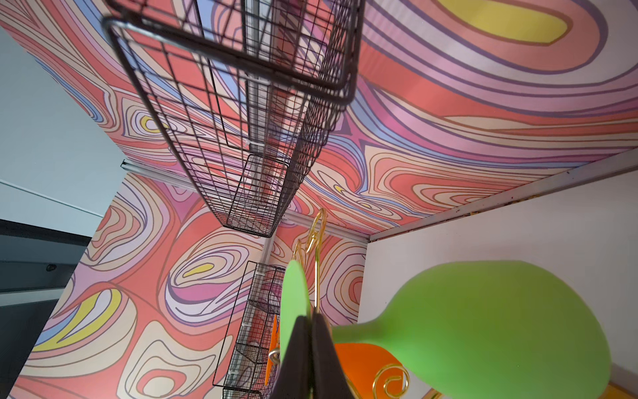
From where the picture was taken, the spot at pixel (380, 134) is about 39.0 centimetres away.
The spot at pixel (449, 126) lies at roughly 33.2 centimetres from the camera.
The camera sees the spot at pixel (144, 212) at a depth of 78.9 centimetres.
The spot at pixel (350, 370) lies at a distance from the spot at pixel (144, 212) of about 84.6 centimetres.
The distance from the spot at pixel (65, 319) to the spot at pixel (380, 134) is 100.1 centimetres.
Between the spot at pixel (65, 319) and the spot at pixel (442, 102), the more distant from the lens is the spot at pixel (65, 319).
